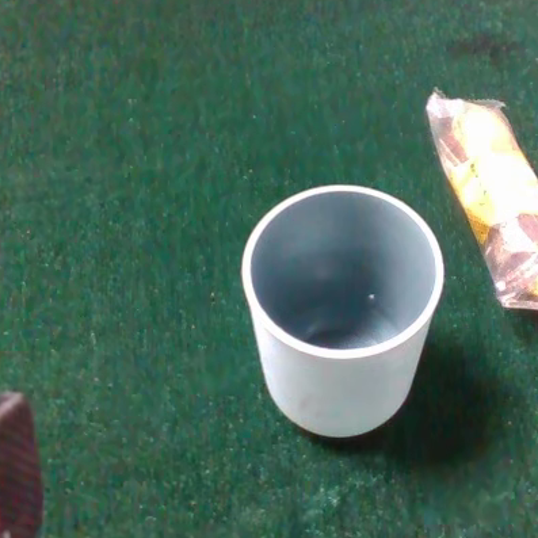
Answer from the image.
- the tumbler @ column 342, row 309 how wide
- Maybe 7.0 cm.
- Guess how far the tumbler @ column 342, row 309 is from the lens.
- Around 38.2 cm.
